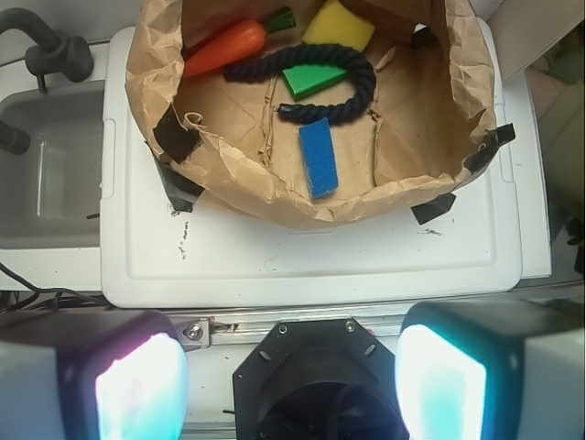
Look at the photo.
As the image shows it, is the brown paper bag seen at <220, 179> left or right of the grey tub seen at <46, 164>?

right

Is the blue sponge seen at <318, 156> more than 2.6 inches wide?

no

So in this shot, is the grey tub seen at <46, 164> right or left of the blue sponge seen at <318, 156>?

left

